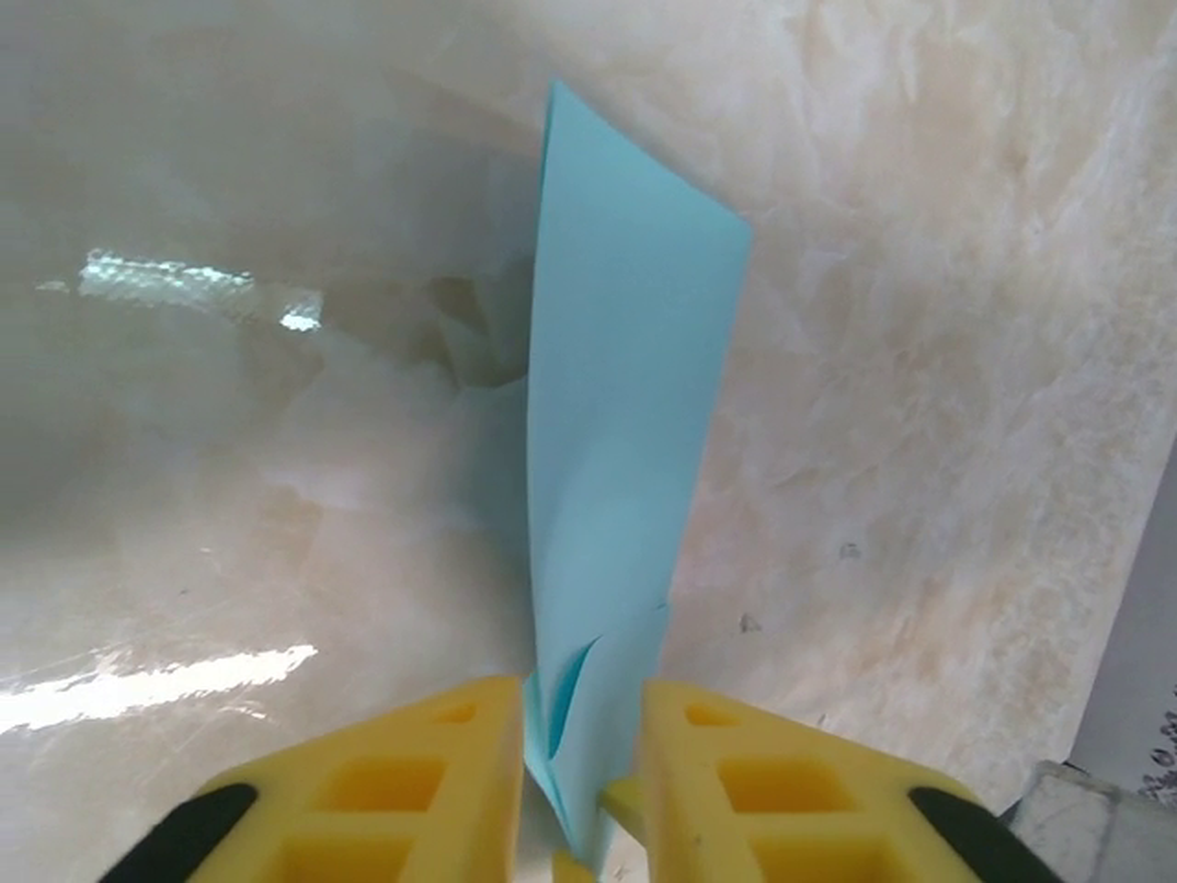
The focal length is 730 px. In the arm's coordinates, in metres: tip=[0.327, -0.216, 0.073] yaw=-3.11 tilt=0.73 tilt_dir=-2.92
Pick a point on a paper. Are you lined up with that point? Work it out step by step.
Paper: at (626, 368)
Where the gripper would land if it went straight down: (376, 554)
Error right in the image ≈ 0.057 m
Error up in the image ≈ 0.028 m
Image right, in the arm's axes = (cos(yaw), sin(yaw)) = (cos(-3.11), sin(-3.11)) = (-1.000, -0.032)
Image up, in the arm's axes = (-sin(yaw), cos(yaw)) = (0.032, -1.000)
Move = error right × image right + error up × image up = 0.057 × (-1.000, -0.032) + 0.028 × (0.032, -1.000) = (-0.056, -0.030) m
Target = tip + move = (0.327, -0.216) + (-0.056, -0.030) = (0.271, -0.246) m
Length of the move = √((-0.056)² + (-0.030)²) = 0.064 m
Lined up (within 0.02 m)? 0.064 ≥ 0.02, so no
